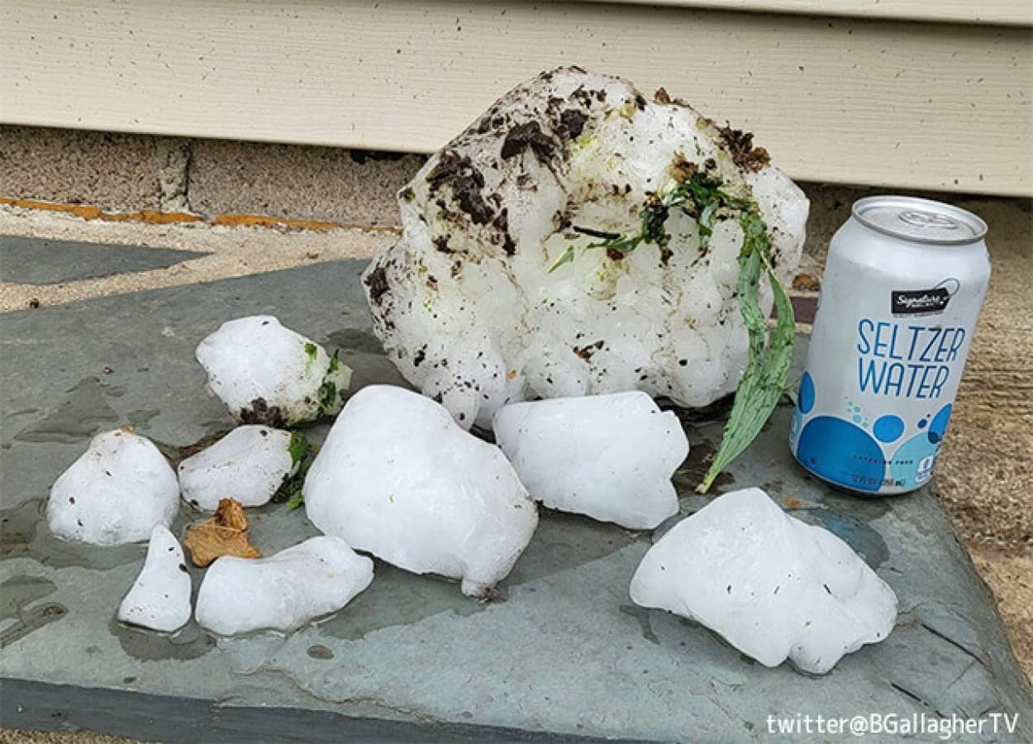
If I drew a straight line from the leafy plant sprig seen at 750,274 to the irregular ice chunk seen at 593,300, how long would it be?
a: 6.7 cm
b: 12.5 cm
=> a
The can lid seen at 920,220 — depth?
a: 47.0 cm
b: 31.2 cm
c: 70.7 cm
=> c
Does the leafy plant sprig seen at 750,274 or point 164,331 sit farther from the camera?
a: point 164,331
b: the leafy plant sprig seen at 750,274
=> a
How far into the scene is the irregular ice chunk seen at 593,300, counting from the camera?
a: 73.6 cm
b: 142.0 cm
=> a
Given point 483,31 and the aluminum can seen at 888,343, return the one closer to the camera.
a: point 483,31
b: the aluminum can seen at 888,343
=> b
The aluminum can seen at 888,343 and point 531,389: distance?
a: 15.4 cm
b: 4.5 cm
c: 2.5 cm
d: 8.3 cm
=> a
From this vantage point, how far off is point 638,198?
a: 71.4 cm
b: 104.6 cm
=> a
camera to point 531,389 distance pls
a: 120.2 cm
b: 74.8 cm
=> b
